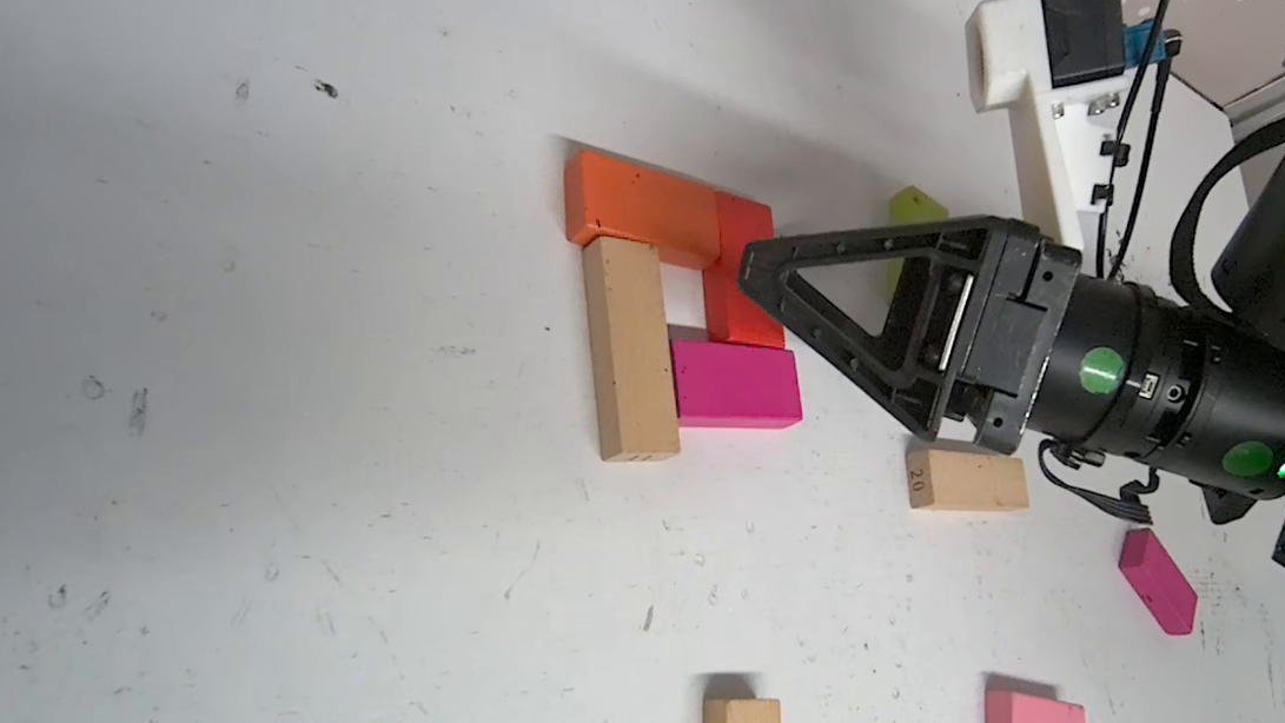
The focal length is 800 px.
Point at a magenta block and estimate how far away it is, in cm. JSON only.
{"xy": [734, 386], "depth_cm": 30.7}
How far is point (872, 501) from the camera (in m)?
0.359
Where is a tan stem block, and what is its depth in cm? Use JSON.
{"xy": [627, 351], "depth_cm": 28.1}
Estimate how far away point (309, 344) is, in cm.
23.2
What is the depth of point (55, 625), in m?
0.186
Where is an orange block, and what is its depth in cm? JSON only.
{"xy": [637, 204], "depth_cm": 29.7}
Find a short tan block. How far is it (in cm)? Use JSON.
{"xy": [967, 478], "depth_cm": 38.1}
